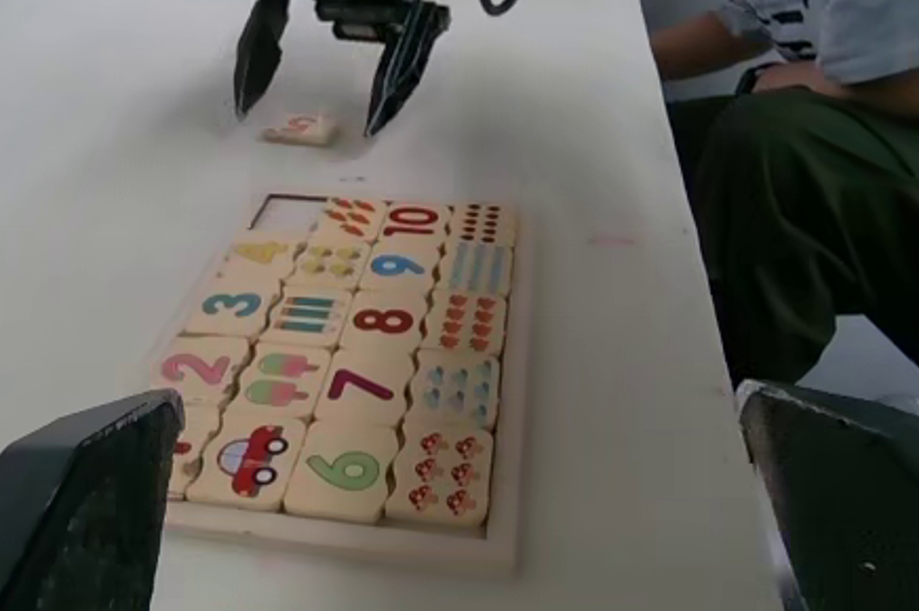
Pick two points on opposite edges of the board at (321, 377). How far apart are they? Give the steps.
Actual span ≈ 12.6 cm
Edge pixels: (148, 368), (526, 389)
Span in the image = √((526 - 148)² + (389 - 368)²) = 379 px
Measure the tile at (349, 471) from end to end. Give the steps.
Actual span ≈ 2.6 cm
Edge pixels: (297, 465), (385, 476)
Span in the image = √((385 - 297)² + (476 - 465)²) = 89 px
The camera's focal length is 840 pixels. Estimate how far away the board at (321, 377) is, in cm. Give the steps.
Distance from the camera = focal length × actual span / span in the image = 840 × 12.6 / 379 = 27.9 cm
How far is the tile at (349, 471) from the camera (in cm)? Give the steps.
Distance from the camera = focal length × actual span / span in the image = 840 × 2.6 / 89 = 24.5 cm
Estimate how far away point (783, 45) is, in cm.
95.7
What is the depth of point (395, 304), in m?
0.308
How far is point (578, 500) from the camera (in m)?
0.238
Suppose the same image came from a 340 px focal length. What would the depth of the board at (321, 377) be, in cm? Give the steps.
Distance from the camera = focal length × actual span / span in the image = 340 × 12.6 / 379 = 11.3 cm
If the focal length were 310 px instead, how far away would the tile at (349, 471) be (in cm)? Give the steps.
Distance from the camera = focal length × actual span / span in the image = 310 × 2.6 / 89 = 9.1 cm
